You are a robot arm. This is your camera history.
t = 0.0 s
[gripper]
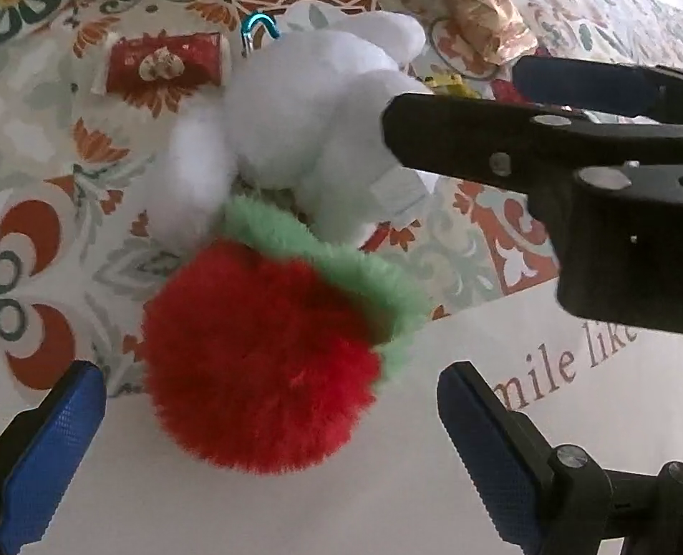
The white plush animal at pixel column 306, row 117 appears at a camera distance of 14.5 cm.
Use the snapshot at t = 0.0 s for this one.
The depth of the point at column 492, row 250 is 21.3 cm.
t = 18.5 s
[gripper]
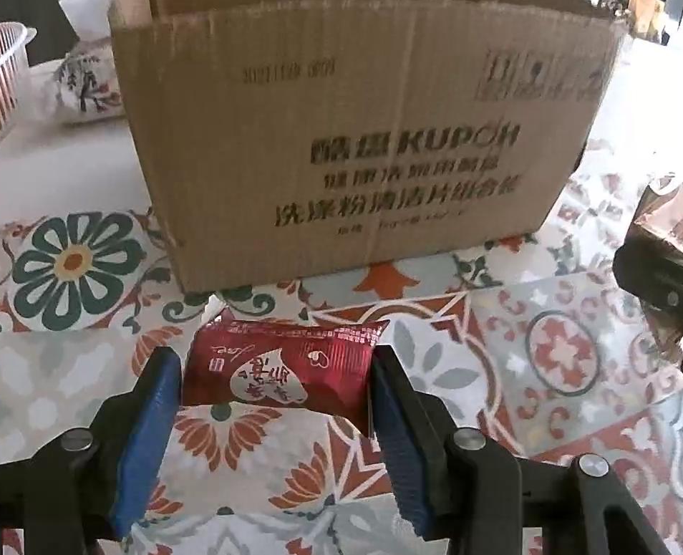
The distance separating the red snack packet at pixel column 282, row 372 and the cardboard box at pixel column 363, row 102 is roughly 10.5 cm.
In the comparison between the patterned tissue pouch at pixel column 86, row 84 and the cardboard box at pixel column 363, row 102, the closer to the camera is the cardboard box.
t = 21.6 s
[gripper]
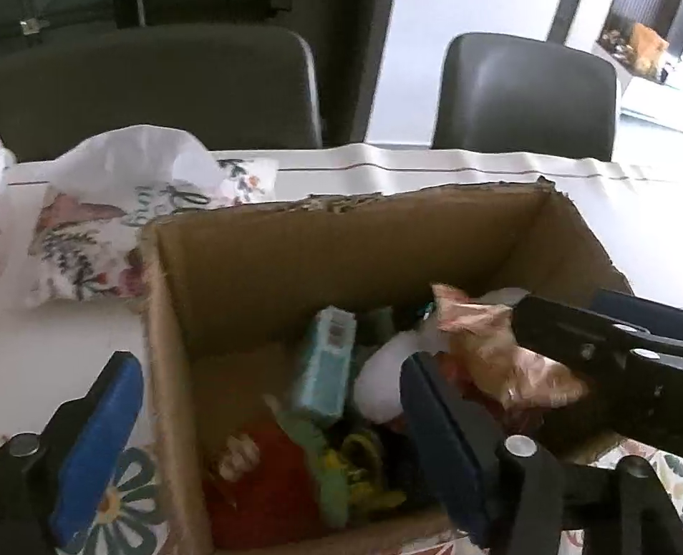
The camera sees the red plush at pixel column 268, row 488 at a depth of 21.3 cm.
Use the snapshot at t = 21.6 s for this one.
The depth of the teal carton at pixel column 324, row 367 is 24.6 cm.
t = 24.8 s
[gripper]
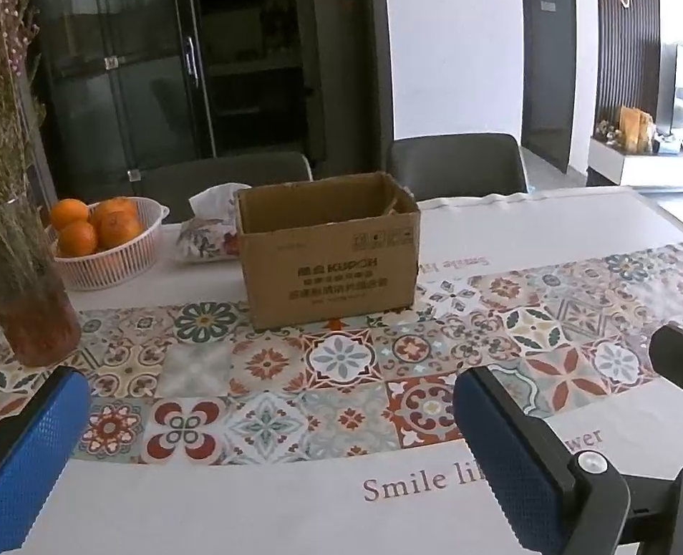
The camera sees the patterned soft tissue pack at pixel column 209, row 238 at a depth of 72.9 cm.
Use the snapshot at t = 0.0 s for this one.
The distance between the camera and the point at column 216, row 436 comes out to 11.4 cm.
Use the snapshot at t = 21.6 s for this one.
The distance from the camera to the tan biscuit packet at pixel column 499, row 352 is 19.2 cm.
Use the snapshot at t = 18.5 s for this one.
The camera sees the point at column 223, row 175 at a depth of 16.7 cm.
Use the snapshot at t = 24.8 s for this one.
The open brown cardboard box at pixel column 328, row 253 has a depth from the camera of 55.0 cm.
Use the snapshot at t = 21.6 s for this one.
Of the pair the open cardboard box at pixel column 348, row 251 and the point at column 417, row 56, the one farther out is the point at column 417, row 56.
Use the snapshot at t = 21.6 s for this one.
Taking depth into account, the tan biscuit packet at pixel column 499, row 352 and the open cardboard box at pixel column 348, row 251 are 9.5 cm apart.
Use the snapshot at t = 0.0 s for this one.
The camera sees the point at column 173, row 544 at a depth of 14.4 cm.
